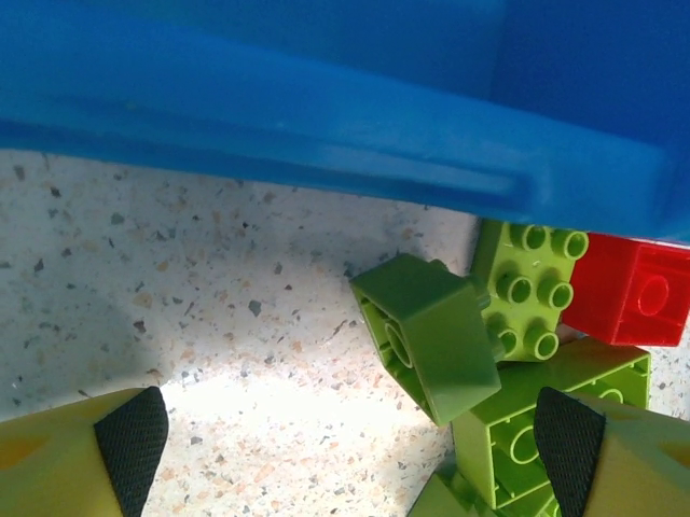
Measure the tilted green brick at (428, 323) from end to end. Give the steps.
Physical size ≈ 4.3 cm
Edge pixels: (395, 256), (471, 407)
Size in pixels = √((471 - 395)² + (407 - 256)²) = 169 px
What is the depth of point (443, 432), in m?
0.141
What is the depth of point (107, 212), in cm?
9.4
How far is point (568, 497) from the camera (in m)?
0.081
